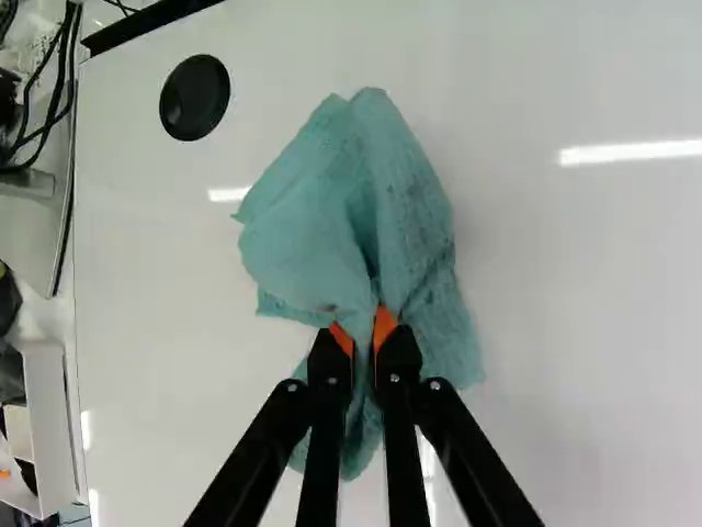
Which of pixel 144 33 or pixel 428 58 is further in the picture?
pixel 144 33

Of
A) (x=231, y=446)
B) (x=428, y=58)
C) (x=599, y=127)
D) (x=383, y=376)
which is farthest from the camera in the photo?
(x=231, y=446)

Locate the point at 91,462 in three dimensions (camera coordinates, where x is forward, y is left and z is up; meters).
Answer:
(0.295, 0.318, -0.224)

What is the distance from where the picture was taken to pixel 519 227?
190mm

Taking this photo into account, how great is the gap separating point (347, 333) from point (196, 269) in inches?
8.07

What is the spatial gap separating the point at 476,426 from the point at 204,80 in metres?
0.363

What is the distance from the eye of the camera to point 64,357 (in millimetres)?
382

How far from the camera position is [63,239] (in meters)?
0.377

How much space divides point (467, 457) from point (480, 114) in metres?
0.220

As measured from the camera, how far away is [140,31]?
0.957ft

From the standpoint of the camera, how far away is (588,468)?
6.93 inches

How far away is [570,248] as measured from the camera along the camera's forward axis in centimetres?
18.2

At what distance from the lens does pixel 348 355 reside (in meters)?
0.123

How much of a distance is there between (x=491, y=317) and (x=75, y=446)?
0.604 m

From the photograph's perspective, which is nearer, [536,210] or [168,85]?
[536,210]

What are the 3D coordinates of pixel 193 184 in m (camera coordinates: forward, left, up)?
(0.263, 0.169, 0.089)

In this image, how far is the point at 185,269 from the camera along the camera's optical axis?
264 mm

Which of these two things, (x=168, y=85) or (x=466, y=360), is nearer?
(x=466, y=360)

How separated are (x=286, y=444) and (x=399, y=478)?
54 millimetres

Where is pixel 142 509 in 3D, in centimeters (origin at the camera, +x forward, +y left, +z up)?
(27.4, 23.9, -25.9)

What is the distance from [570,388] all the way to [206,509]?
21.9 centimetres

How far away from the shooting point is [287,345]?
0.234 metres

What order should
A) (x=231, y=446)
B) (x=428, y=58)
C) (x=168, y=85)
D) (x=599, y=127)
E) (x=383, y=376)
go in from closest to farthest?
(x=383, y=376) < (x=599, y=127) < (x=428, y=58) < (x=231, y=446) < (x=168, y=85)
